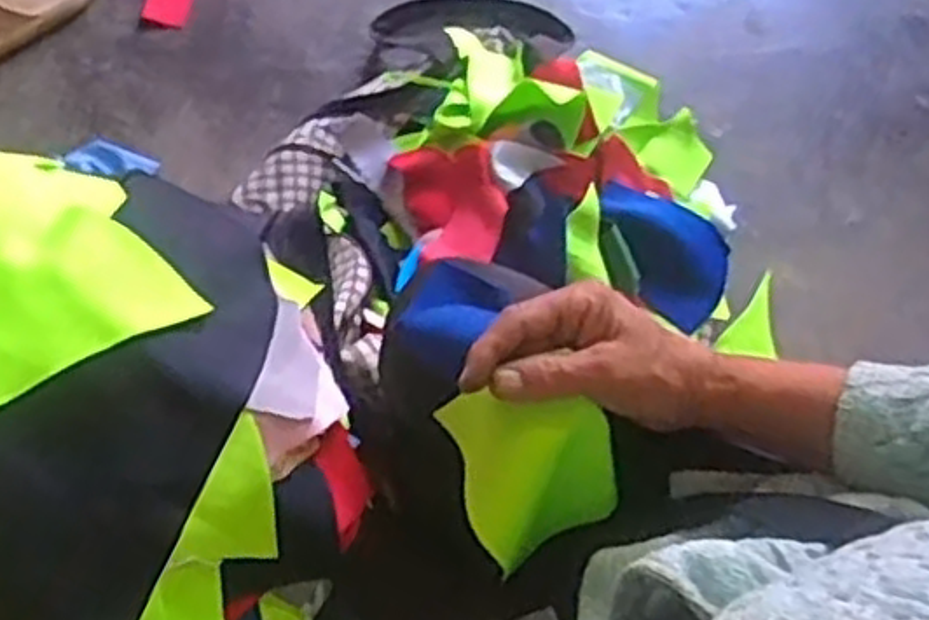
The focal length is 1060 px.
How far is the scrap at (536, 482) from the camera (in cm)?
52.2
